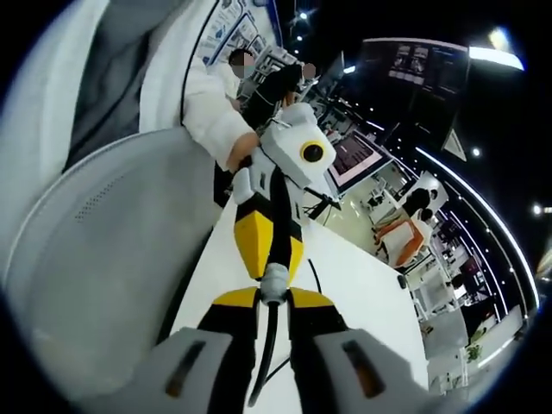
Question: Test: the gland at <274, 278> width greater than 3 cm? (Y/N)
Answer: N.

